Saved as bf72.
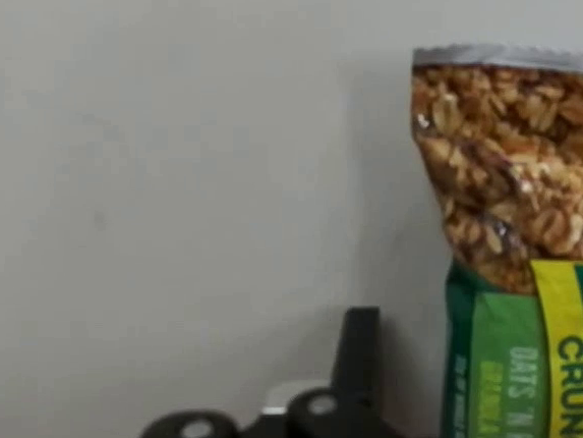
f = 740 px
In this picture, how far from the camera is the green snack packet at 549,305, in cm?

13.3 cm

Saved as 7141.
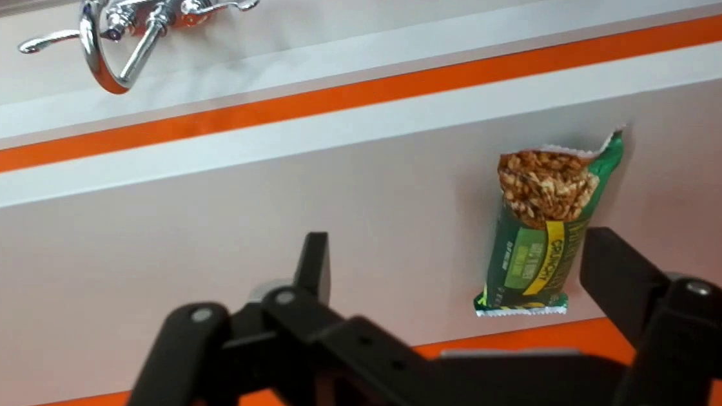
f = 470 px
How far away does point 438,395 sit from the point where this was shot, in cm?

7.6 cm

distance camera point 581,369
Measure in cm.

8.9 cm

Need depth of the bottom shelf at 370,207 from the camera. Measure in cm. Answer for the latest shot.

23.4 cm

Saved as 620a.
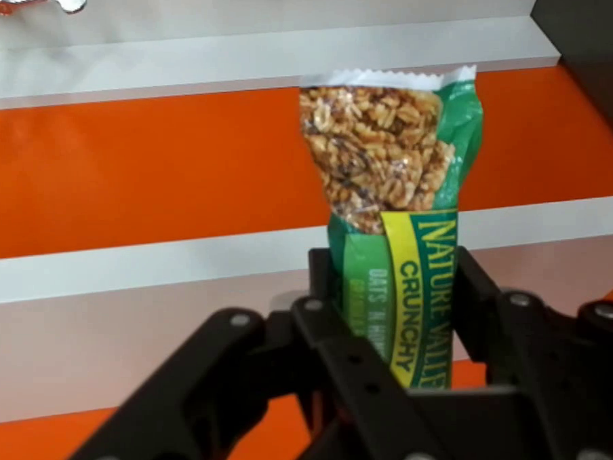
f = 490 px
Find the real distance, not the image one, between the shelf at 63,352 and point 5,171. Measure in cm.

36.6 cm

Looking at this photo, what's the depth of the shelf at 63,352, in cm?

29.4 cm

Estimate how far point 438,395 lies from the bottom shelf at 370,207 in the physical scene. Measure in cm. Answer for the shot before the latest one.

16.1 cm

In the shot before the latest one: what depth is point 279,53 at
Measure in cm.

70.8 cm

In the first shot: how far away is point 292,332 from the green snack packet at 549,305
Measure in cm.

5.8 cm

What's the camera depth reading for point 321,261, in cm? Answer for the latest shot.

15.1 cm

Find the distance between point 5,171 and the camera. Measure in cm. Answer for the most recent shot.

56.5 cm

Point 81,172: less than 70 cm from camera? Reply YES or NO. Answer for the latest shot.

YES

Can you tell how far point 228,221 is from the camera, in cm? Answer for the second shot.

23.4 cm

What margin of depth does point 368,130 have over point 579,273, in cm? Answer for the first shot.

2.6 cm

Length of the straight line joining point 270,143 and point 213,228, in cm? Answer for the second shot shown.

5.6 cm

